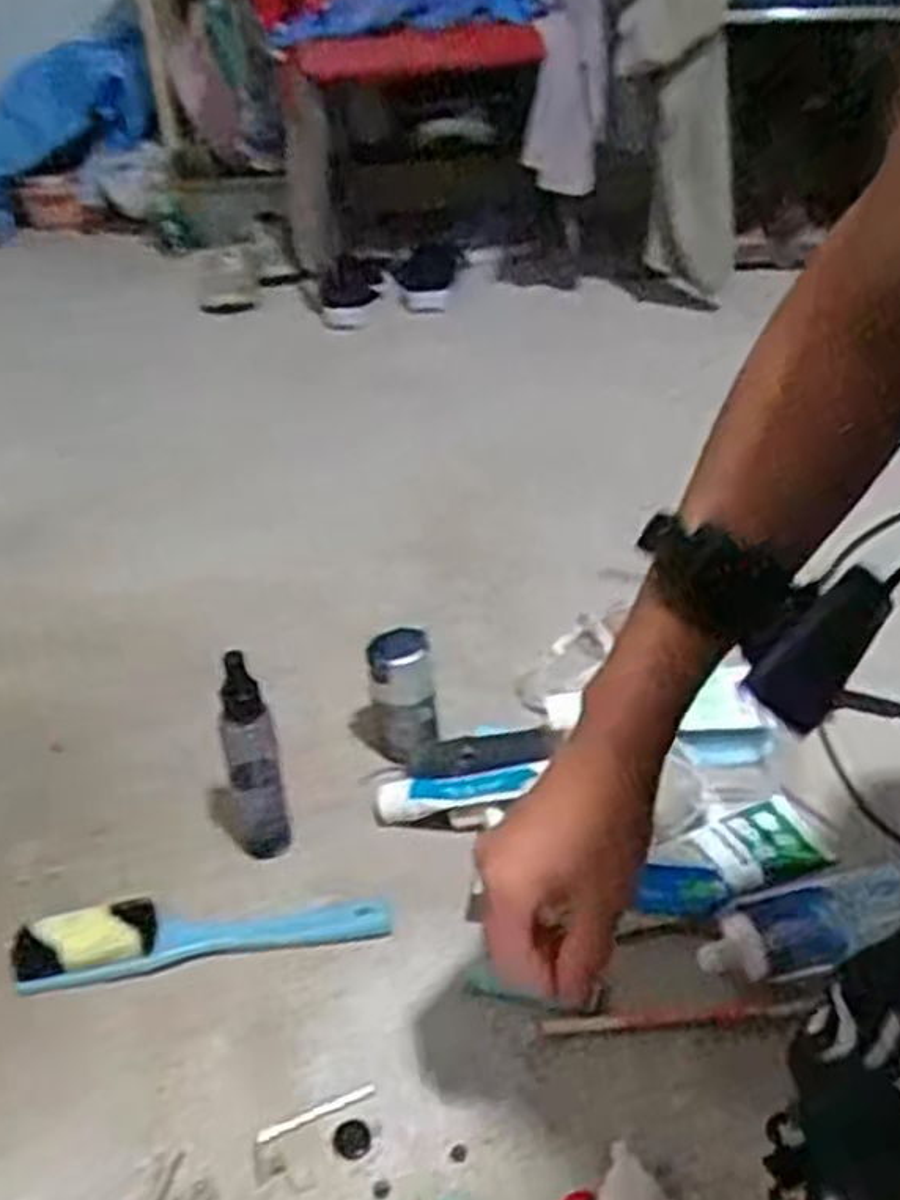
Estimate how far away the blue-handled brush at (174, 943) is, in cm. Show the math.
Opposite edges: (8, 960), (382, 902)
Actual span parallel to the image plane ≈ 23.5 cm
Span in the image = √((382 - 8)² + (960 - 902)²) = 378 px
Focal length ≈ 1100 px
Depth = focal length × actual span / span in the image = 1100 × 23.5 / 378 = 68.4 cm
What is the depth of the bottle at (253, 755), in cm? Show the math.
Opposite edges: (233, 650), (266, 859)
Actual span parallel to the image plane ≈ 14.1 cm
Span in the image = √((266 - 233)² + (859 - 650)²) = 212 px
Depth = focal length × actual span / span in the image = 1100 × 14.1 / 212 = 73.2 cm
